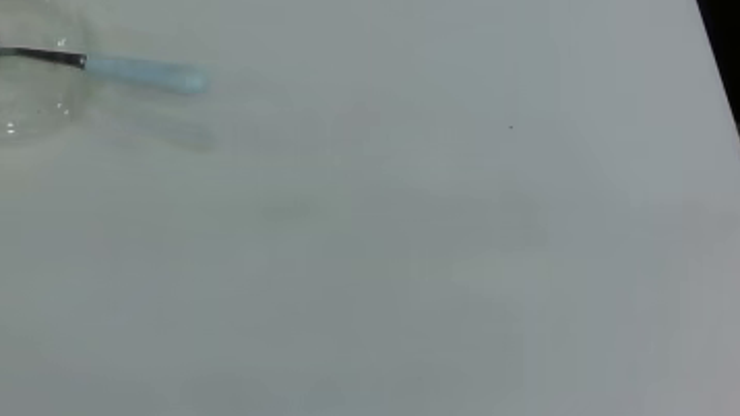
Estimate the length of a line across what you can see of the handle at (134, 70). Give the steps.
Physical span ≈ 5.7 cm
Edges: (85, 62), (207, 83)
Apparent span = √((207 − 85)² + (83 − 62)²) = 124 px
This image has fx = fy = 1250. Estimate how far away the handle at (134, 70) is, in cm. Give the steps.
Depth = focal length × physical span / apparent span = 1250 × 5.7 / 124 = 57.5 cm
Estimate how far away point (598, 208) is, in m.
0.542
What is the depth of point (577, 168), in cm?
55.2
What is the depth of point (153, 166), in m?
0.547
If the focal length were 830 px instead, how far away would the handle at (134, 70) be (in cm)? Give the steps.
Depth = focal length × physical span / apparent span = 830 × 5.7 / 124 = 38.2 cm
